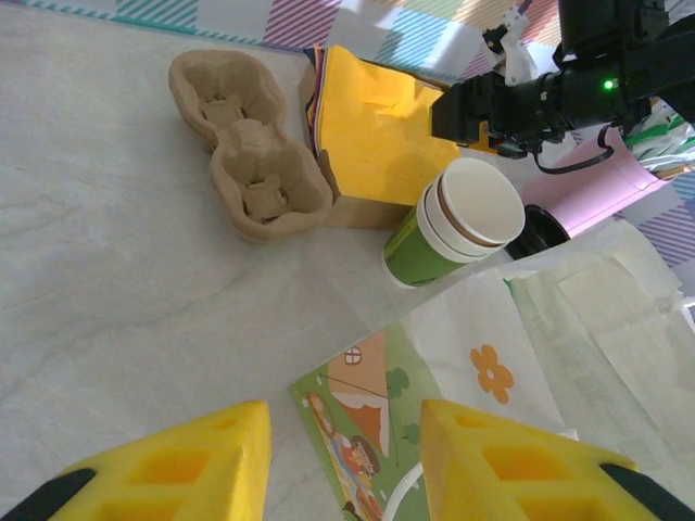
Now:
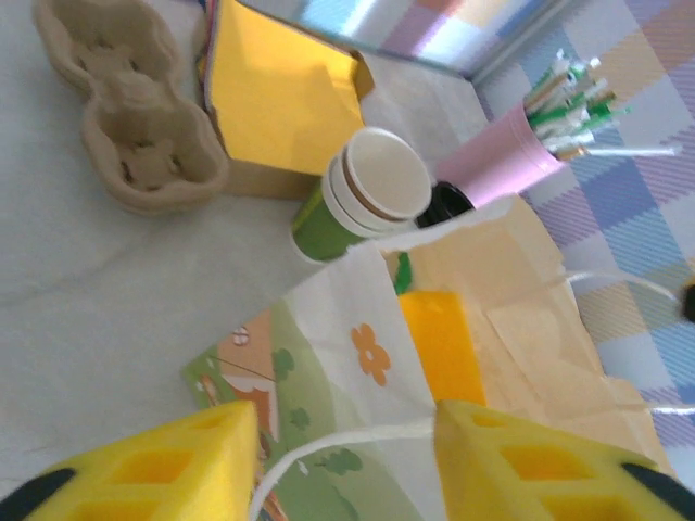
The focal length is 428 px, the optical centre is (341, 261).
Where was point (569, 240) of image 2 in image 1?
[673, 261]
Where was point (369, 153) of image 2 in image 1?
[464, 182]
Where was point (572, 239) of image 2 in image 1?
[677, 260]
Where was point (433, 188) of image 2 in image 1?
[526, 212]
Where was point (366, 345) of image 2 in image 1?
[487, 365]
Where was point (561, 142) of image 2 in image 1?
[663, 161]
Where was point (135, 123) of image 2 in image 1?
[248, 163]
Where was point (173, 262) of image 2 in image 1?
[279, 287]
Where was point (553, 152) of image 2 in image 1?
[653, 171]
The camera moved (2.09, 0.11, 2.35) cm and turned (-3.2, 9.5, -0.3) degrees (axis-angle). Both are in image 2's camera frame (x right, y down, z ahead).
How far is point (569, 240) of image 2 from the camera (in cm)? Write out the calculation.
In image 1: (673, 261)
Lens distortion: small
Without the rotation = (673, 261) rotated by (3.2, -9.5, 0.3) degrees = (572, 240)
Disparity in x = 572 - 569 = 3 px, too small to triangulate
Estimated depth ~ 75.8 cm
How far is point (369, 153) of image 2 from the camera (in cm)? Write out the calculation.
In image 1: (464, 182)
Lens distortion: small
Without the rotation = (464, 182) rotated by (3.2, -9.5, 0.3) degrees = (391, 160)
Disparity in x = 391 - 369 = 22 px
Pixels from centre = 391 - 341 = 50 px
Depth = (focal length * move right - pixels from centre * move ahead) / disparity = (428 * 2.09 - 50 * 2.35) / 22 = (894.52 - 117.5) / 22 = 777.02 / 22 = 35.3 cm
